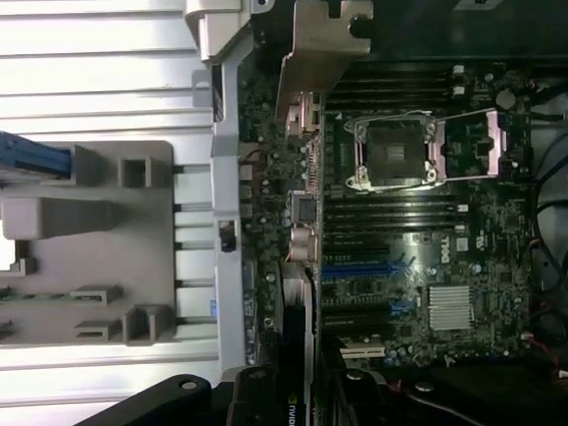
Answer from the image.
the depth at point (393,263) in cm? 40.1 centimetres
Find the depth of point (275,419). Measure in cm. 8.2 centimetres
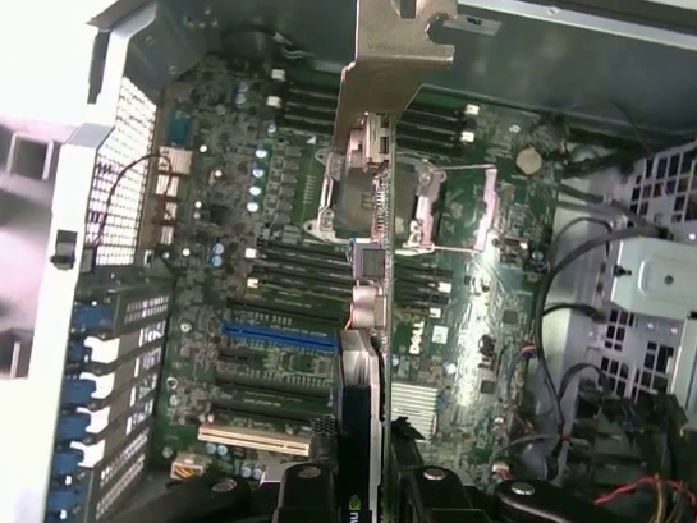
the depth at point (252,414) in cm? 38.6 centimetres
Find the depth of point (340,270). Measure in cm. 39.2 centimetres
